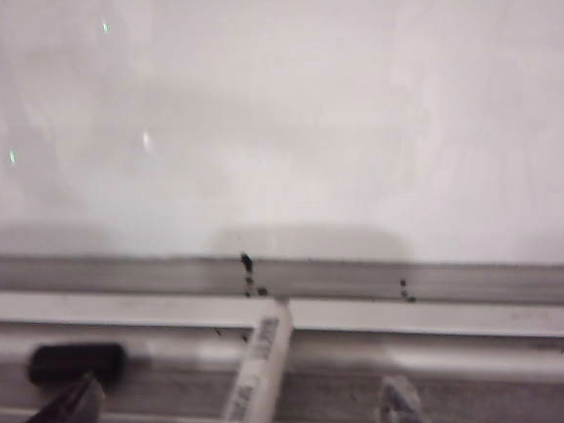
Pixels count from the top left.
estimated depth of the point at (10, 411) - 15.7 centimeters
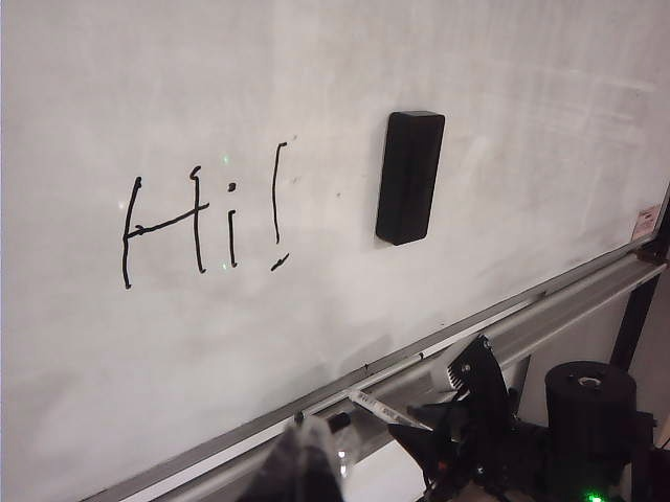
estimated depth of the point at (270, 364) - 44.6 centimeters
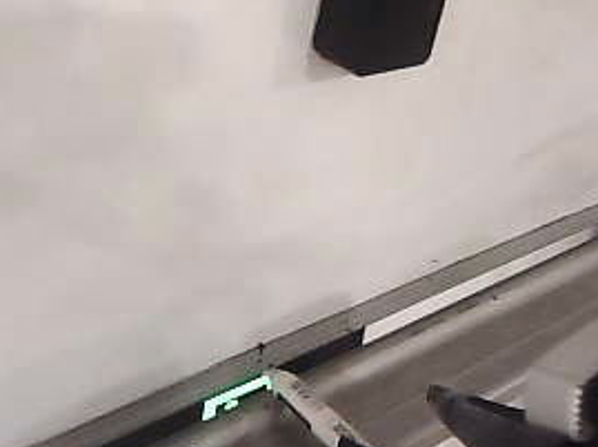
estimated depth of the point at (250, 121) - 41.5 centimeters
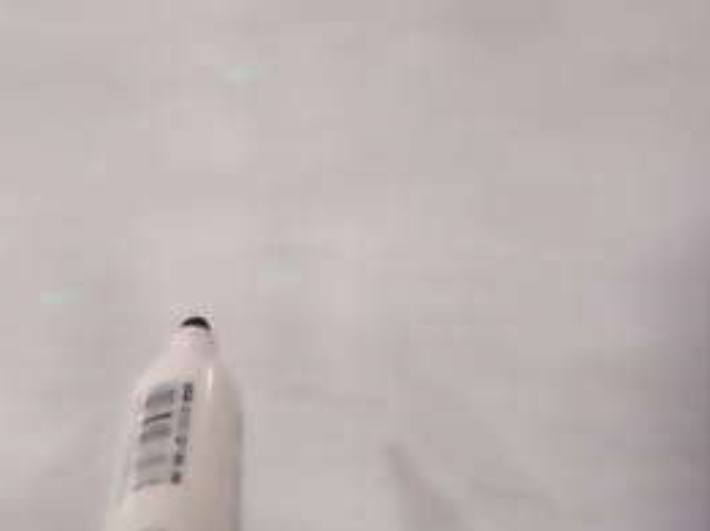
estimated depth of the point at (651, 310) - 26.5 centimeters
